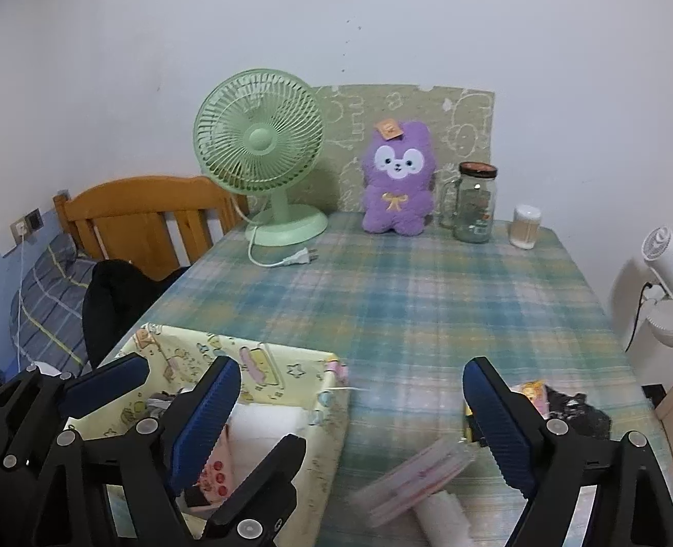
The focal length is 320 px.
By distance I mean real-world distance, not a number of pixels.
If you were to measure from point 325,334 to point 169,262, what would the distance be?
0.745m

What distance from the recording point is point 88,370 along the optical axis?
2.096 feet

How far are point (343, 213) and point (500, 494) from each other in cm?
61.3

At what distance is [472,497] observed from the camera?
196 millimetres

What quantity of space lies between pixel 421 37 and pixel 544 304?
52.4 centimetres

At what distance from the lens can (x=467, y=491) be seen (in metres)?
0.202

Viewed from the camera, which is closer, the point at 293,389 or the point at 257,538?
the point at 257,538

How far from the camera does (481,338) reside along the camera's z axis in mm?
350

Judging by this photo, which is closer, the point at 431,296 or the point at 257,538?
the point at 257,538

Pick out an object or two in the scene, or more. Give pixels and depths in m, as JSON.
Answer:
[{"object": "pink striped packet", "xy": [415, 480], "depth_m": 0.196}, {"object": "white folded cloth", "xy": [261, 430], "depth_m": 0.244}, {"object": "yellow cartoon-print fabric basket", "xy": [276, 373], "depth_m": 0.242}, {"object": "white-pink roll", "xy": [449, 527], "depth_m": 0.165}]

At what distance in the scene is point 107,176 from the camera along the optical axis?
81.0cm

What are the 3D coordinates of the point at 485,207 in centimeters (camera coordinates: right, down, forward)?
(26.1, -11.7, 50.6)

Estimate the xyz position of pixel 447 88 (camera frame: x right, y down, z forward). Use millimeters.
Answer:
(212, -362, 513)

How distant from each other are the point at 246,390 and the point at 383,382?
14.0cm

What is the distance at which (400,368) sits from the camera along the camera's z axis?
1.077 feet

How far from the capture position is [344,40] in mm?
504

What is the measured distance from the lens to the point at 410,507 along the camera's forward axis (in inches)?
7.81

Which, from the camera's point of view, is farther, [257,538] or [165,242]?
[165,242]
